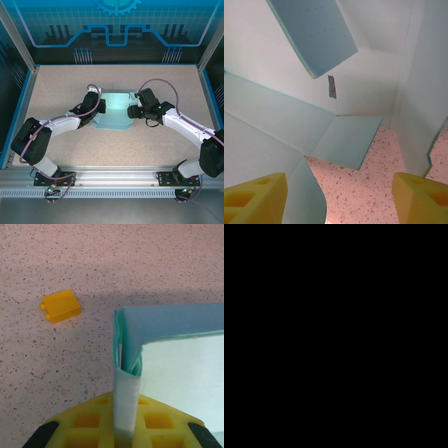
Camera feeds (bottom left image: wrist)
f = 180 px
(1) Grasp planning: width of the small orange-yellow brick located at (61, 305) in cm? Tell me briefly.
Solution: Roughly 4 centimetres.
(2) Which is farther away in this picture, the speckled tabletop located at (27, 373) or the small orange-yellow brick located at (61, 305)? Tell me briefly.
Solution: It's the small orange-yellow brick.
